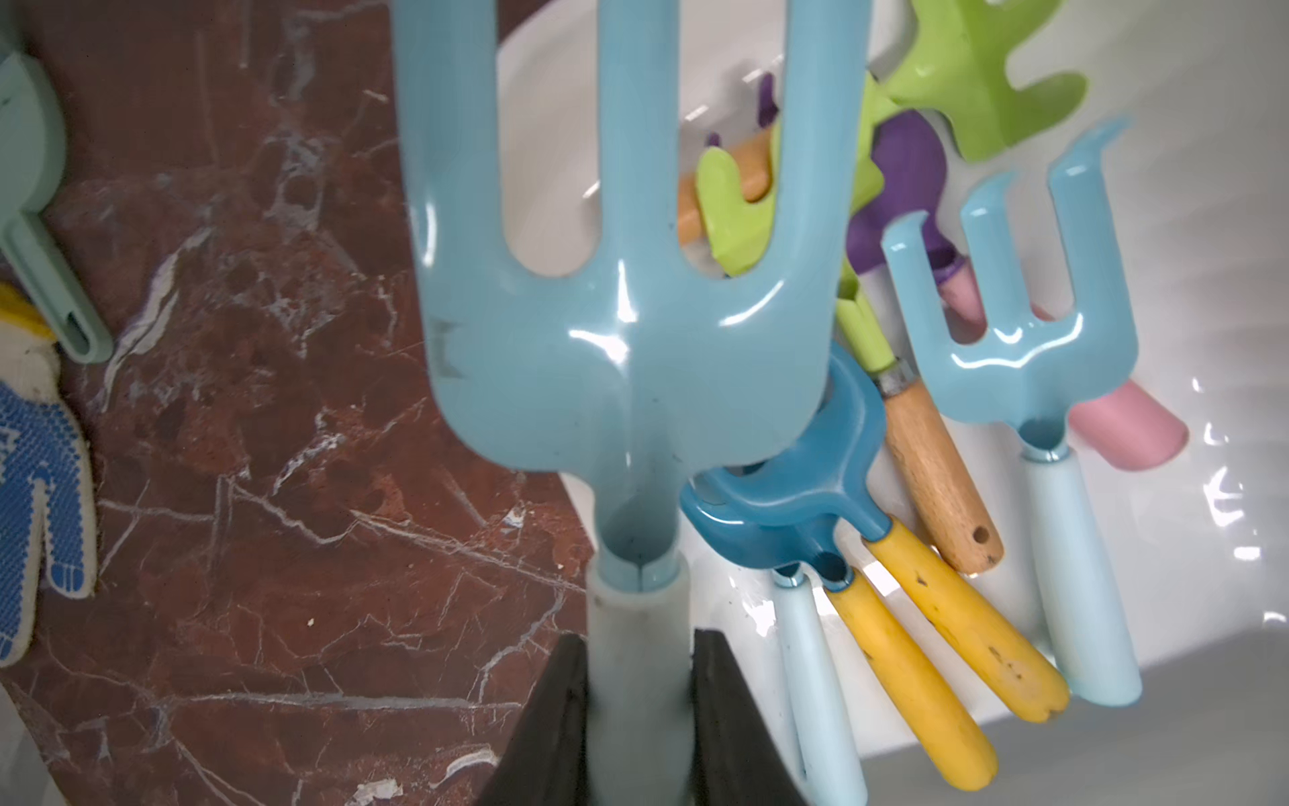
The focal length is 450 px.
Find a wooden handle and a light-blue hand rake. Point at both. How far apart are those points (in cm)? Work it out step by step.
Wooden handle: at (950, 737), depth ~ 18.9 cm
Light-blue hand rake: at (1014, 379), depth ~ 17.1 cm
Offset across the image ~ 14.0 cm
Depth offset = 18.9 - 17.1 = 1.8 cm
Straight-line distance = sqrt(offset across the image**2 + depth offset**2) = sqrt(14.0**2 + 1.8**2) = 14.1 cm
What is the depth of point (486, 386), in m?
0.065
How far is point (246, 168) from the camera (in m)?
0.226
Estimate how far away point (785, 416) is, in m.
0.070
